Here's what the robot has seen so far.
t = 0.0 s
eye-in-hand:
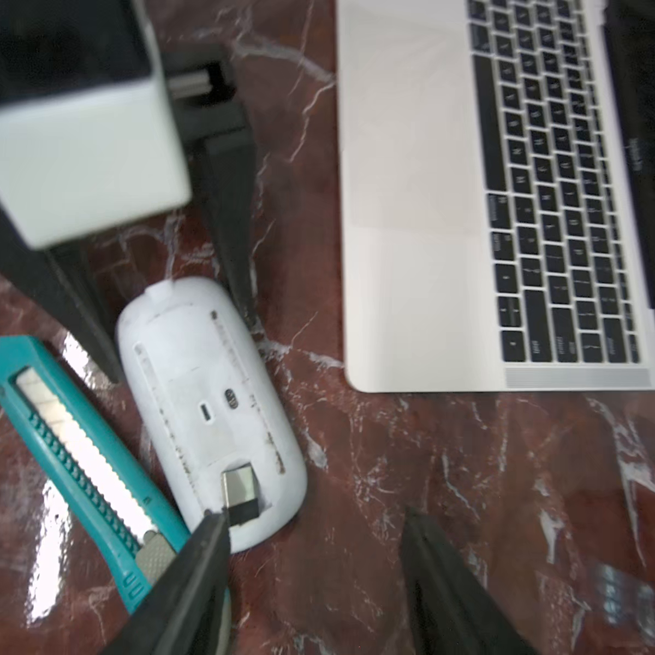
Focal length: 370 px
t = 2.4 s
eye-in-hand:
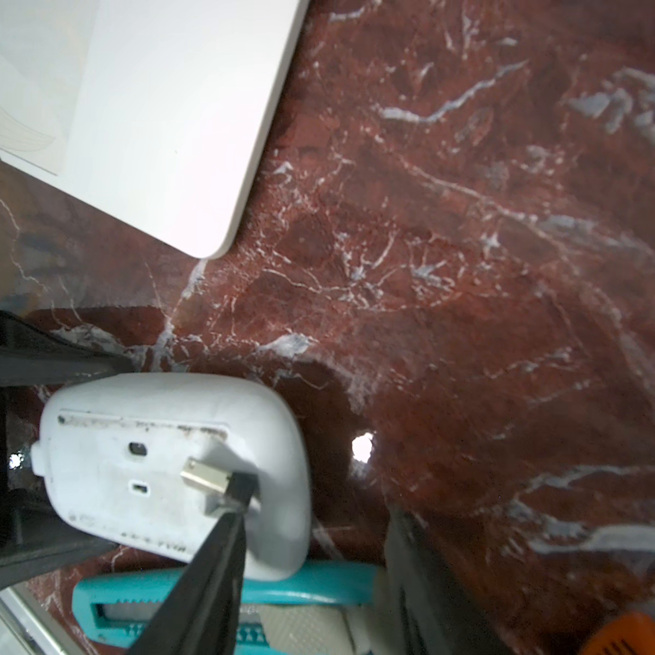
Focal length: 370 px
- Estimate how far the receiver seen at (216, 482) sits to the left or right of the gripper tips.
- From here, 2.7 cm to the left.
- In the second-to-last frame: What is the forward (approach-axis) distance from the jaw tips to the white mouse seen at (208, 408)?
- Approx. 6.0 cm.
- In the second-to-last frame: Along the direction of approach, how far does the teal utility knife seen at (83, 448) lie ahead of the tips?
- 5.5 cm more.
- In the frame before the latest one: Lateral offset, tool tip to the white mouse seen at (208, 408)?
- That's 4.6 cm to the left.
